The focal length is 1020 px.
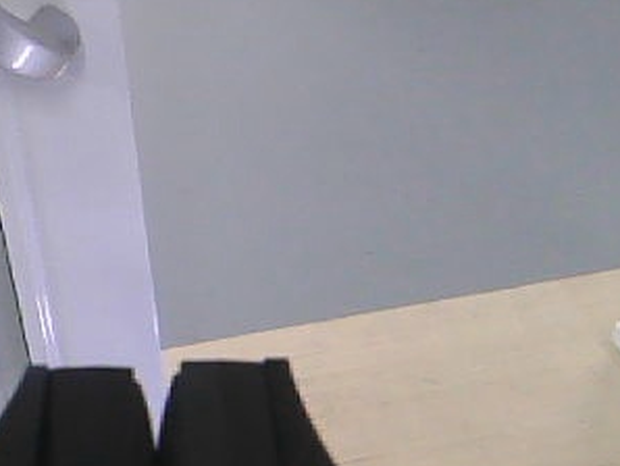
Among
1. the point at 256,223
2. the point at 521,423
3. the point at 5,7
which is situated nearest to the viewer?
the point at 5,7

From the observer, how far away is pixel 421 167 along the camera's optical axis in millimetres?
1743

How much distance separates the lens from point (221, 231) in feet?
5.272

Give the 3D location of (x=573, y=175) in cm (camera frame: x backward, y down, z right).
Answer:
(-171.3, -9.3, 41.2)

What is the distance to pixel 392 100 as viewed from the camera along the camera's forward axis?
6.349ft

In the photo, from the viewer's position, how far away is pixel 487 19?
2.198 metres

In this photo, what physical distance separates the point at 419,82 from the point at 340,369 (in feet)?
2.766

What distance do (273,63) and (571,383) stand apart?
1027mm

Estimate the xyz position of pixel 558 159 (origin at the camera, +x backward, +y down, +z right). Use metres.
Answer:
(-1.757, -0.122, 0.400)

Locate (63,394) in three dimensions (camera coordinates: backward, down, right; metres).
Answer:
(-0.104, 0.017, -0.025)

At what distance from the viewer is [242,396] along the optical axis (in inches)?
4.08

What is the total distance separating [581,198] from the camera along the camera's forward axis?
1.661 metres

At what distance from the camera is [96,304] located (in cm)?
55.1

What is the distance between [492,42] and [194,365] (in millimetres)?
2081

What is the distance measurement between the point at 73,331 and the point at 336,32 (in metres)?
1.706

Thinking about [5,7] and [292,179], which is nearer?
[5,7]

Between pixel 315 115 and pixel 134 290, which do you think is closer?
pixel 134 290

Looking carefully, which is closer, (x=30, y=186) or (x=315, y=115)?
(x=30, y=186)

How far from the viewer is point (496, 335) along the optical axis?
4.375 feet

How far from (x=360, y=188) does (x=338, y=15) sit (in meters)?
0.683

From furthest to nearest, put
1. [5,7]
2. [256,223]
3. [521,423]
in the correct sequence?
[256,223] → [521,423] → [5,7]

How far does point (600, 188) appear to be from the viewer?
1.681 meters

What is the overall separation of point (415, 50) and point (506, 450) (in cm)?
109.1
